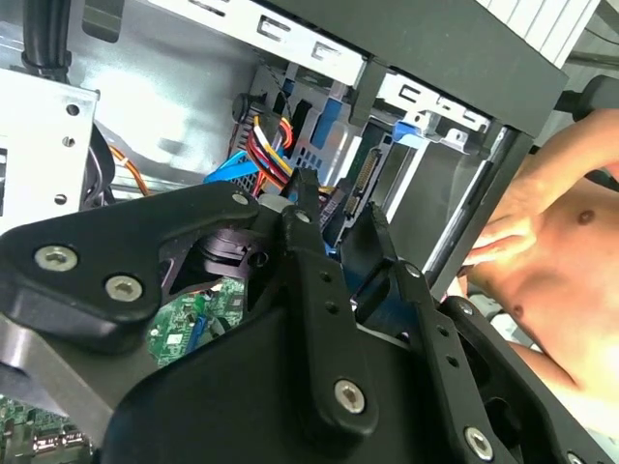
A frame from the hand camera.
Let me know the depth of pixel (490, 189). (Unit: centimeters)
Somewhere near 22.3 cm.
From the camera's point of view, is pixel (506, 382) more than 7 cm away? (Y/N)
Y
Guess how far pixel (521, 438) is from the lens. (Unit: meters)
Roughly 0.086 m.
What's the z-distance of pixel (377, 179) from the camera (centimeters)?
It's about 20.4 cm away.
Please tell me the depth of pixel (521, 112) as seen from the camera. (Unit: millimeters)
That's 203 mm.
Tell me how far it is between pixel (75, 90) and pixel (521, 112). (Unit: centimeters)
Somewhere around 20.6 cm.
